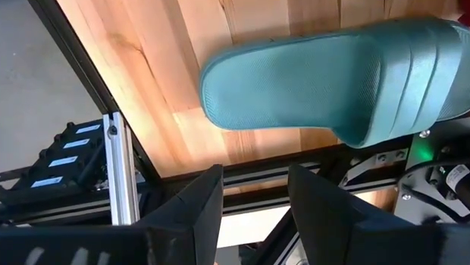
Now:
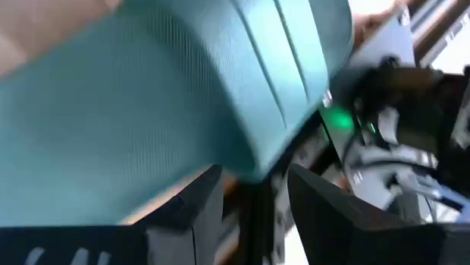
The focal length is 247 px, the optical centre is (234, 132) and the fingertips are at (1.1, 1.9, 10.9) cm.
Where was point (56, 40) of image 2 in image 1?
[309, 32]
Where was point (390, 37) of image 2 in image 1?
out of view
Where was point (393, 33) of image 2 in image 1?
out of view
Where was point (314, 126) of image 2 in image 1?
[404, 145]
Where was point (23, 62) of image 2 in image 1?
[288, 35]
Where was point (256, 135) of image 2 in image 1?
[370, 125]
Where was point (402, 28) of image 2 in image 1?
out of view
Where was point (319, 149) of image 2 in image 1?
[395, 160]
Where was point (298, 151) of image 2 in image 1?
[381, 153]
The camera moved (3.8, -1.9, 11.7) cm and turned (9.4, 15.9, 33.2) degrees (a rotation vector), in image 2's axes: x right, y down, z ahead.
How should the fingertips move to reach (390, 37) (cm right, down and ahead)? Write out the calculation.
Match in image 1: out of view, so can't triangulate
Depth by eye: about 22.3 cm
Right of the camera: about 14.2 cm
Down from the camera: about -8.7 cm
Offset = (right, down, depth) - fingertips = (14.2, -8.7, 22.3) - (1.1, 1.9, 10.9) = (13.1, -10.6, 11.4) cm
Would the fingertips close on that exact spot? no
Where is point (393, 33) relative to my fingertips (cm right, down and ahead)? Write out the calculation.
Match in image 1: out of view, so can't triangulate
Depth by eye: about 22.4 cm
Right of the camera = (x - centre x) * depth / focal length = (393 - 234) * 22.4 / 247 = 14.4 cm
Down from the camera = (y - centre y) * depth / focal length = (33 - 132) * 22.4 / 247 = -9.0 cm
Offset = (right, down, depth) - fingertips = (14.4, -9.0, 22.4) - (1.1, 1.9, 10.9) = (13.3, -10.9, 11.5) cm
Would the fingertips close on that exact spot? no
